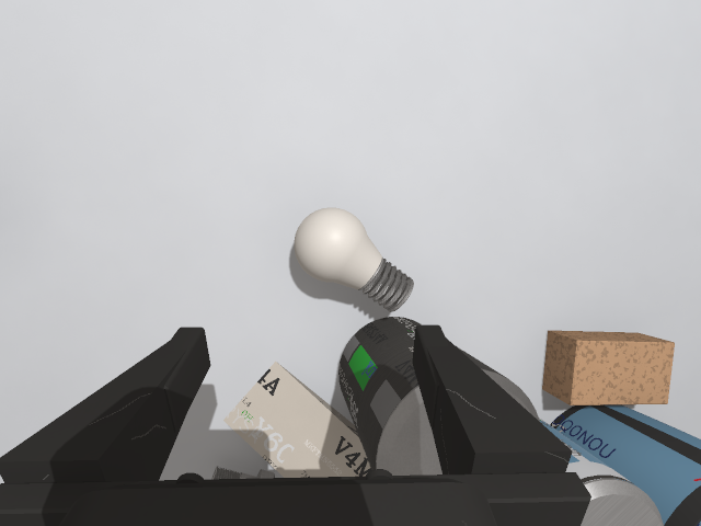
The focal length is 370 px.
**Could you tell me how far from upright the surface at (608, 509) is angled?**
90°

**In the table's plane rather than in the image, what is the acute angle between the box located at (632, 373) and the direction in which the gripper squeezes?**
4°

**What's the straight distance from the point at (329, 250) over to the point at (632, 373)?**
23.2 cm

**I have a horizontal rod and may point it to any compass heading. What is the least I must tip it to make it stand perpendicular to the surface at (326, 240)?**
74°

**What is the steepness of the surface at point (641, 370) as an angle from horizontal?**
0°

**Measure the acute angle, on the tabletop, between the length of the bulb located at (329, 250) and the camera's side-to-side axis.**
36°

